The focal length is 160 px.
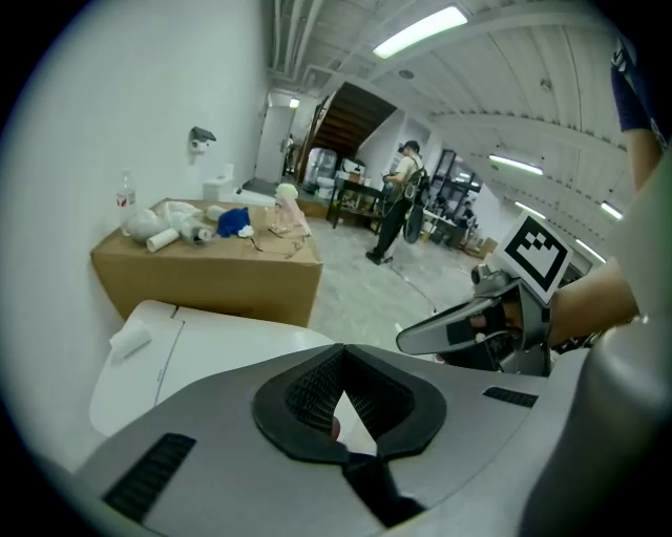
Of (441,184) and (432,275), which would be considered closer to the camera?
(432,275)

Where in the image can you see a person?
[394,205]

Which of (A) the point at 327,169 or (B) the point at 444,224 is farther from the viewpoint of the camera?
(B) the point at 444,224

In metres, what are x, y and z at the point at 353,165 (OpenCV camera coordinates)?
(0.325, -2.535, 3.511)

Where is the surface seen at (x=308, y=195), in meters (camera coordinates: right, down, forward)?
(-0.703, -1.589, 3.278)

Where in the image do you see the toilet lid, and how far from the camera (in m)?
(209, 358), 0.290 m

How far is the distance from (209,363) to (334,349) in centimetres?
40.0

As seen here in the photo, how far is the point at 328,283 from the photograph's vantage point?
1481mm

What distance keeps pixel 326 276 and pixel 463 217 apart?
15.446 feet

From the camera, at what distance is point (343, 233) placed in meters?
2.765

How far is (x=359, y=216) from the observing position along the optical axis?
3219 mm

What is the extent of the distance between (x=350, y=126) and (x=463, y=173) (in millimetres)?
3701

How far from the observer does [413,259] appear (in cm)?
269.6

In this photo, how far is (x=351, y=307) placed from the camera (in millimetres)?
1296

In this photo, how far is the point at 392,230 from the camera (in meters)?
1.954

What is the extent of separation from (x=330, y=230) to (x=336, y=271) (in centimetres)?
124.1

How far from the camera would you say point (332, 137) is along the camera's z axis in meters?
3.510

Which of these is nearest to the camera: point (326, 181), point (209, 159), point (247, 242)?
point (247, 242)

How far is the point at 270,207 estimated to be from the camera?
0.848 meters
